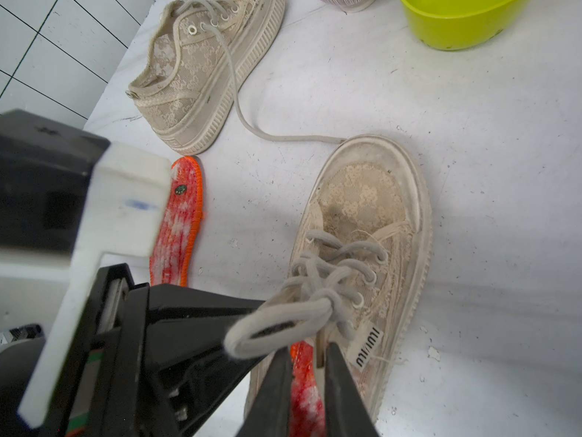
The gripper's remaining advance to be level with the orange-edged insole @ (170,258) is 0.172 m.
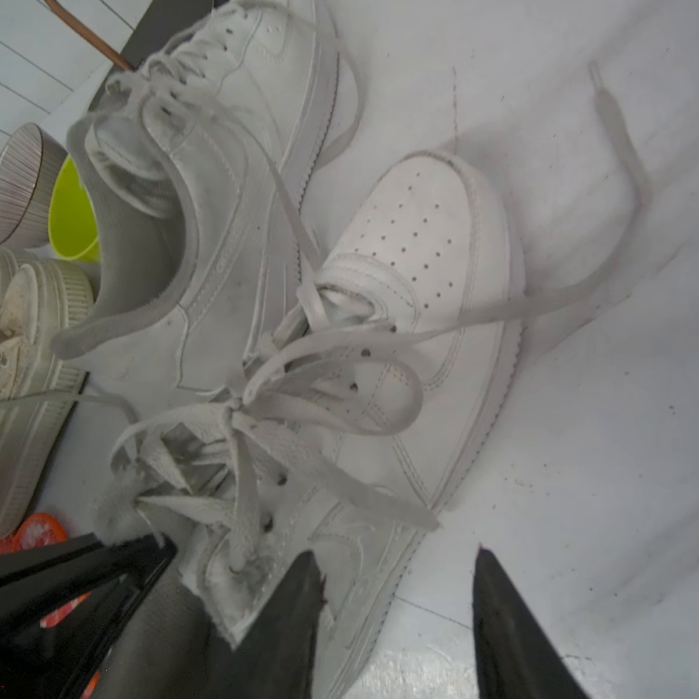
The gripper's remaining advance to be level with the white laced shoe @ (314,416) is 0.064 m.
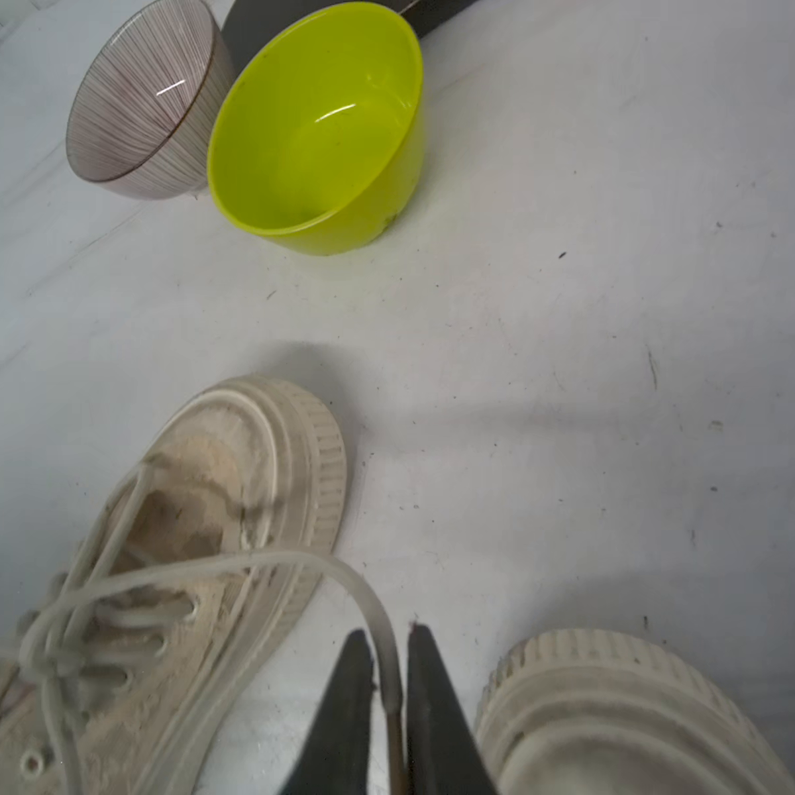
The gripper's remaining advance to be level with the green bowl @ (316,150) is 0.223 m.
